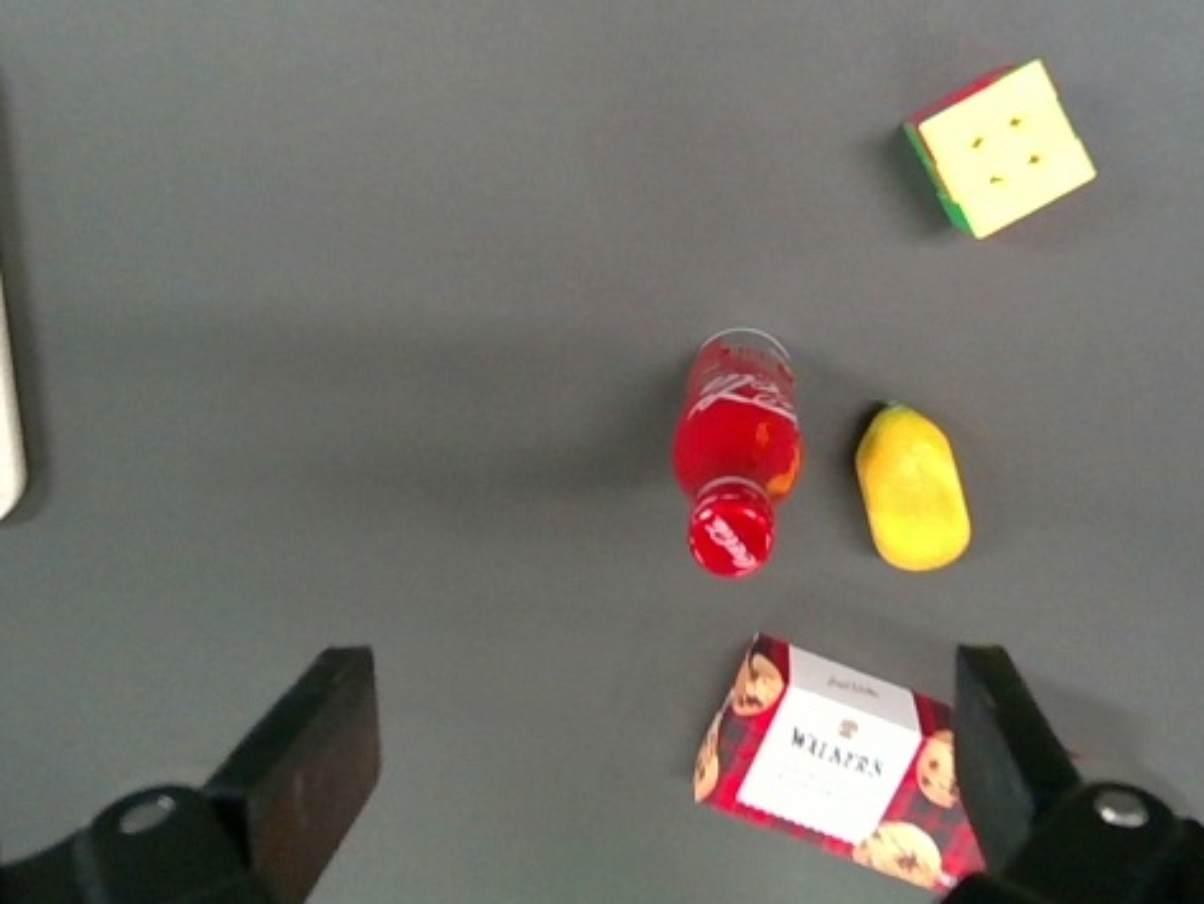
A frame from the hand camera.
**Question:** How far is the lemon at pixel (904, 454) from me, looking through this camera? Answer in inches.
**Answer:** 18.2 inches, roughly.

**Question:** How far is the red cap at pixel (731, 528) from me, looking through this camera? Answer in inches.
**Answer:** 12.4 inches, roughly.

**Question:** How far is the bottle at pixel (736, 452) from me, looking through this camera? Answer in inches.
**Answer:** 14.1 inches, roughly.

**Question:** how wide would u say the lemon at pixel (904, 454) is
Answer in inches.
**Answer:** I'd estimate 1.8 inches.

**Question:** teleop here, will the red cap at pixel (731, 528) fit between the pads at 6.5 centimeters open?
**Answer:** yes

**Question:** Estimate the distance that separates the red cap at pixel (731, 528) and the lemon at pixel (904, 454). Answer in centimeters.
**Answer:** Roughly 17.1 centimeters in a straight line.

